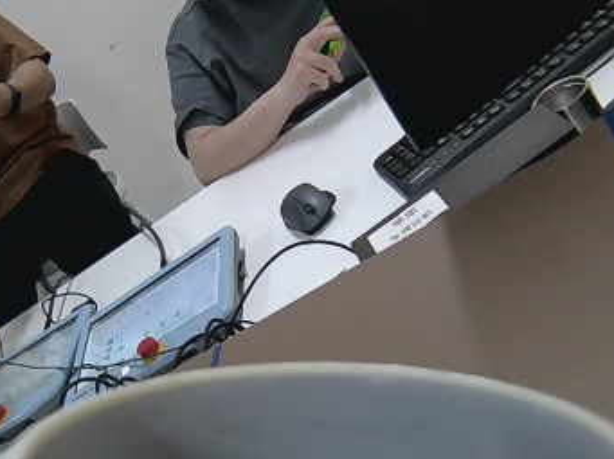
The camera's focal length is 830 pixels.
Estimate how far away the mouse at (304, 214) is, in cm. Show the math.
Actual span ≈ 6.3 cm
Edge pixels: (297, 233), (315, 188)
Apparent span = √((315 - 297)² + (233 - 188)²) = 48 px
Distance from the camera = focal length × actual span / apparent span = 830 × 6.3 / 48 = 108.9 cm
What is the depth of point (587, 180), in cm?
61.9
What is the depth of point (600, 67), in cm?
90.6
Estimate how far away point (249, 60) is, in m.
1.480
